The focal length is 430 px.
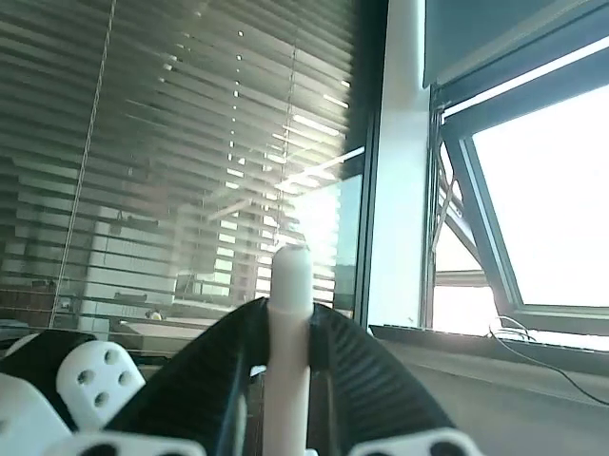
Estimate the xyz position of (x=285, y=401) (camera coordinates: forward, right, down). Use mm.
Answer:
(122, -8, 49)

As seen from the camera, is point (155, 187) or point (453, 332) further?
point (155, 187)

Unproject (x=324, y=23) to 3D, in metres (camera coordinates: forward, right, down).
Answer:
(0.854, 0.017, -0.407)

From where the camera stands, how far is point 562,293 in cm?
85.1

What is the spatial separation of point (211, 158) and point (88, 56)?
0.223m

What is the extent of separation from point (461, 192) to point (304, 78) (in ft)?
1.441

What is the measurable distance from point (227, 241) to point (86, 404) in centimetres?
57.9

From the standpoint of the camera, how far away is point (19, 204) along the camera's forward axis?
0.563 m

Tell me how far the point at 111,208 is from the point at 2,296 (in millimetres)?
175

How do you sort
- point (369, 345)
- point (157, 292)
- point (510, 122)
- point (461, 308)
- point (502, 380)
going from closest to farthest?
1. point (369, 345)
2. point (502, 380)
3. point (157, 292)
4. point (510, 122)
5. point (461, 308)

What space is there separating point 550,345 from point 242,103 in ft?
1.929

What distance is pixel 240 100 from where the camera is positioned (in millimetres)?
747

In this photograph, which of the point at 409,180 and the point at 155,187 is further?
the point at 409,180

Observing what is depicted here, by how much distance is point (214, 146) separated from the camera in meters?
0.713

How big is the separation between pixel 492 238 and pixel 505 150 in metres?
0.191

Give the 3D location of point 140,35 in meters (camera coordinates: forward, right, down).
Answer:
(0.662, -0.269, -0.297)

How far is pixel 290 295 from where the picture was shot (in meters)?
0.118

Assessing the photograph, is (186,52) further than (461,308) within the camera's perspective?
No

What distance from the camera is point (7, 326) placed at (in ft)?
1.790

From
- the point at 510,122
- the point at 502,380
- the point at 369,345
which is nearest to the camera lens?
the point at 369,345

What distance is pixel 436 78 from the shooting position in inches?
36.90

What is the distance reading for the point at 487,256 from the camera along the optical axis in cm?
95.1

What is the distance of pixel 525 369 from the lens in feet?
1.632
